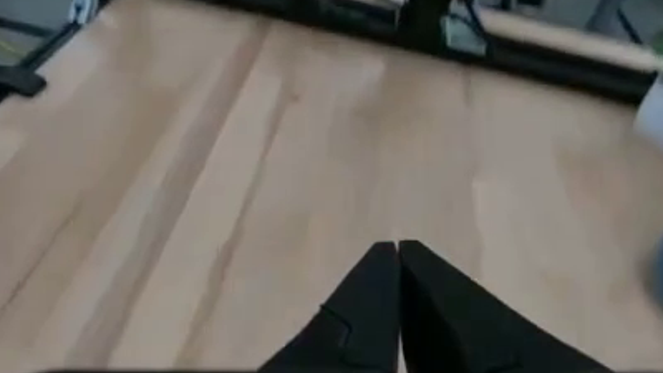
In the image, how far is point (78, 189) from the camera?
1.327 ft

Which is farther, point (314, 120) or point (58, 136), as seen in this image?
point (314, 120)

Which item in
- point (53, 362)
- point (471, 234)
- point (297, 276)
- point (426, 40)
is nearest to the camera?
point (53, 362)

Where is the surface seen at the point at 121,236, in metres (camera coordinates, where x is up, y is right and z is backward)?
(-0.035, -0.150, -0.383)

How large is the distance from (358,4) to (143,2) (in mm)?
263

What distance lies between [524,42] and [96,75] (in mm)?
512

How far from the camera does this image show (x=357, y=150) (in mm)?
497

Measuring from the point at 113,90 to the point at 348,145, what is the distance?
0.741 ft

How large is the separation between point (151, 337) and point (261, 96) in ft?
0.888

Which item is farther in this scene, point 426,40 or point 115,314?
point 426,40

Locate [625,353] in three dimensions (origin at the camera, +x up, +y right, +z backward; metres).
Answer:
(-0.122, 0.215, -0.386)

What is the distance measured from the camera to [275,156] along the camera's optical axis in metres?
0.472

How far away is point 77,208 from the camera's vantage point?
0.393 meters

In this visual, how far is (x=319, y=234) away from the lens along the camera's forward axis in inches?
16.41

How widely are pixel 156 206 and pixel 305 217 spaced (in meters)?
0.115

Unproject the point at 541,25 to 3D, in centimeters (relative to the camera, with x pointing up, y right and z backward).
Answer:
(23.3, 30.4, -75.6)

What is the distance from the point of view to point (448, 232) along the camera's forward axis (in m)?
0.443

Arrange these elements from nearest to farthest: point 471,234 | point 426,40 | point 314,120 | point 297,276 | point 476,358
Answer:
point 476,358
point 297,276
point 471,234
point 314,120
point 426,40

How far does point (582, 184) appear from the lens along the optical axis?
520 millimetres

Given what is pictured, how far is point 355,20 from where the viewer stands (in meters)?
0.640

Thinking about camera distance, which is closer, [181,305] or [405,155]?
[181,305]

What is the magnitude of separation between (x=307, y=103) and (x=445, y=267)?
460 millimetres

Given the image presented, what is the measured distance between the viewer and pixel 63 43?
1.750ft
